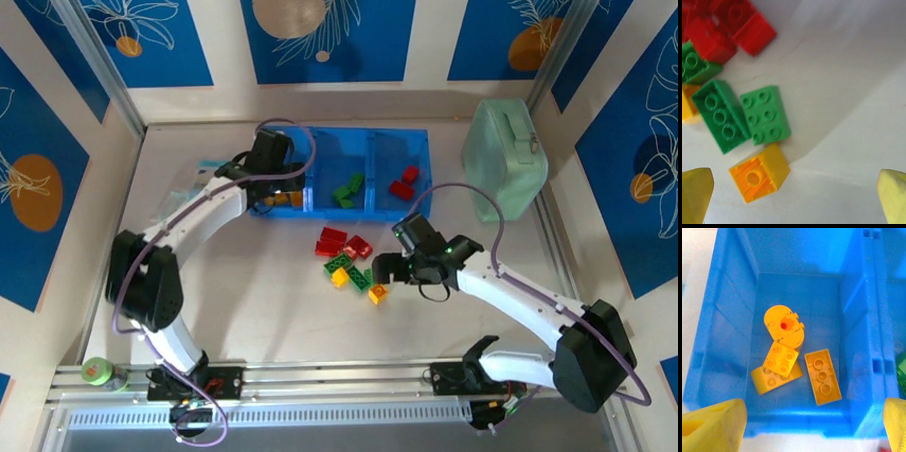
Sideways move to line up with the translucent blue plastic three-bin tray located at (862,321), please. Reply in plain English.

Laterally, the translucent blue plastic three-bin tray located at (862,321) lies away from the gripper tips by 1.8 inches to the right.

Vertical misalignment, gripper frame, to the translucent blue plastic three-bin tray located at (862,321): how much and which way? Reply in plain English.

The up/down move of the end effector in its own frame that lines it up with the translucent blue plastic three-bin tray located at (862,321) is 0.5 inches up.

